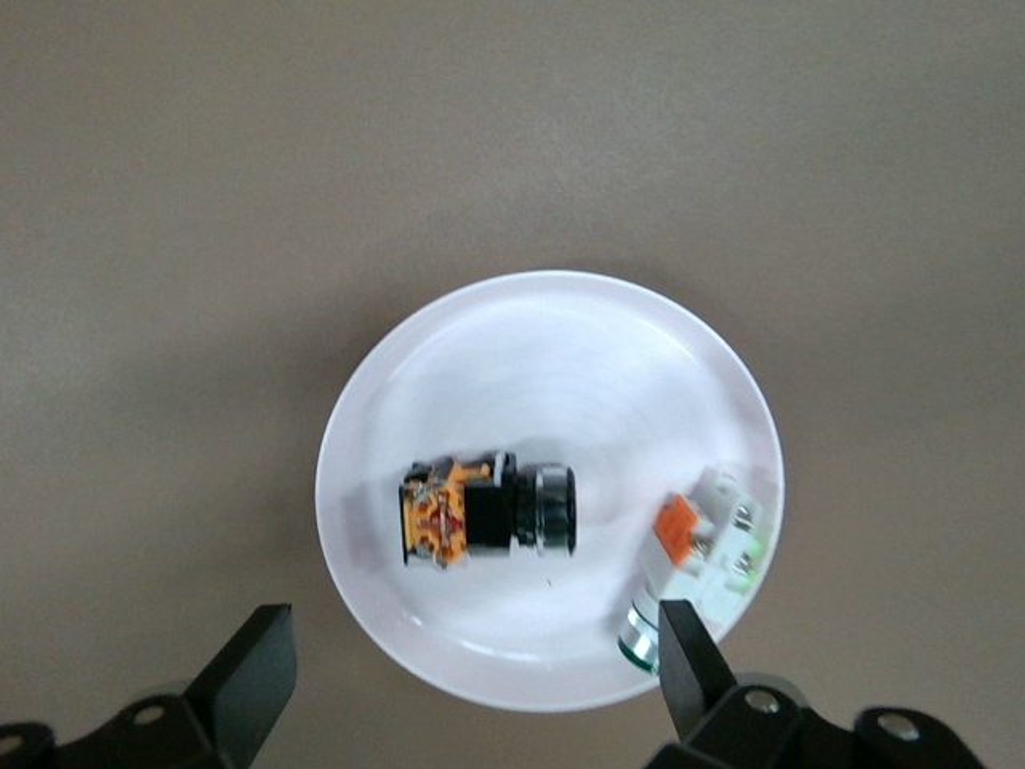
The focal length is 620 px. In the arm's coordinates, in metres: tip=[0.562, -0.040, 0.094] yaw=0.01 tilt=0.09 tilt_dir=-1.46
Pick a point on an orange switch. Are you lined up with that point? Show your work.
Orange switch: pixel (479, 508)
Where the gripper would land: (483, 510)
Gap right in the image ≈ -0.002 m
Gap up in the image ≈ 0.001 m
Image right, in the arm's axes = (cos(yaw), sin(yaw)) = (cos(0.01), sin(0.01)) = (1.000, 0.010)
Image up, in the arm's axes = (-sin(yaw), cos(yaw)) = (-0.010, 1.000)
Move = gap right × image right + gap up × image up = -0.002 × (1.000, 0.010) + 0.001 × (-0.010, 1.000) = (-0.002, 0.001) m
Target = tip + move = (0.562, -0.040) + (-0.002, 0.001) = (0.560, -0.039) m
Length of the move = √((-0.002)² + 0.001²) = 0.002 m
Lined up (within 0.02 m)? 0.002 < 0.02, so yes
